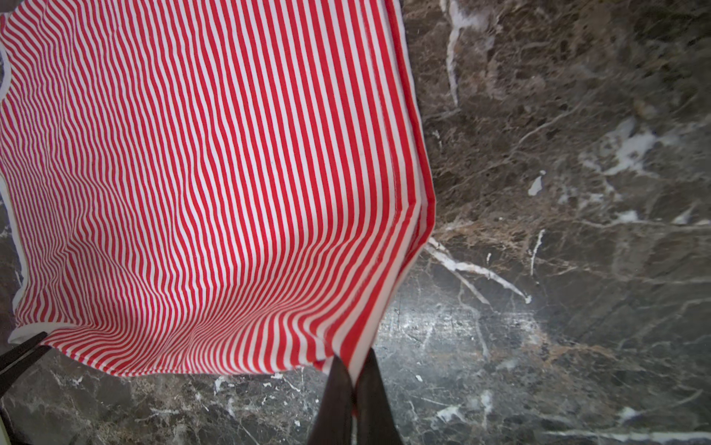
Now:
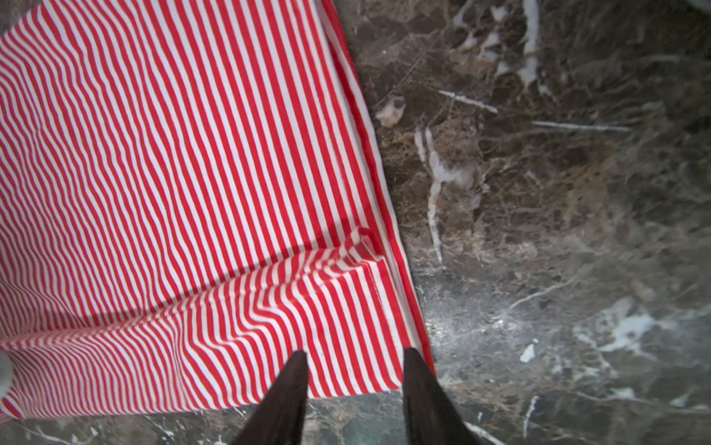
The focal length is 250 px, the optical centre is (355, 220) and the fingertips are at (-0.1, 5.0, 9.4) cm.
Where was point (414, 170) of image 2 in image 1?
[436, 21]
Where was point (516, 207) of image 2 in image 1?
[526, 43]
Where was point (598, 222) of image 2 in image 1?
[602, 47]
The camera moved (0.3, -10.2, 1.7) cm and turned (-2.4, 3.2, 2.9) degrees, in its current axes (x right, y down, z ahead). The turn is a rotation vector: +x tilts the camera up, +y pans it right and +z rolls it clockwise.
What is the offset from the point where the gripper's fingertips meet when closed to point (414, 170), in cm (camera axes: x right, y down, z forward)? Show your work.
In image 1: (436, 21)
Lens distortion: small
Without the rotation = (436, 21) rotated by (2.4, -3.2, -2.9) degrees = (413, 3)
Disparity in y = 3 - 170 = -167 px
Pixels from centre = 3 - 220 = -217 px
Depth = (focal length · move down - pixels from centre · move ahead) / disparity = (250 · (-10.2) - (-217) · 1.7) / (-167) = (-2550 - (-368.9)) / (-167) = -2181.1 / (-167) = 13.1 cm
Right of the camera ≈ 3.1 cm
Down from the camera ≈ -2.4 cm
Offset = (right, down, depth) - fingertips = (3.1, -2.4, 13.1) - (-0.1, 5.0, 9.4) = (3.2, -7.4, 3.7) cm
Between the fingers? no
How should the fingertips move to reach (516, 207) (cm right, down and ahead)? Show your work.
In image 1: (526, 43)
Lens distortion: small
Without the rotation = (526, 43) rotated by (2.4, -3.2, -2.9) degrees = (502, 25)
Disparity in y = 25 - 207 = -182 px
Pixels from centre = 25 - 220 = -195 px
Depth = (focal length · move down - pixels from centre · move ahead) / disparity = (250 · (-10.2) - (-195) · 1.7) / (-182) = (-2550 - (-331.5)) / (-182) = -2218.5 / (-182) = 12.2 cm
Right of the camera = (x - centre x) · depth / focal length = (516 - 355) · 12.2 / 250 = 7.9 cm
Down from the camera = (y - centre y) · depth / focal length = (207 - 220) · 12.2 / 250 = -0.6 cm
Offset = (right, down, depth) - fingertips = (7.9, -0.6, 12.2) - (-0.1, 5.0, 9.4) = (8.0, -5.6, 2.8) cm
Between the fingers? no
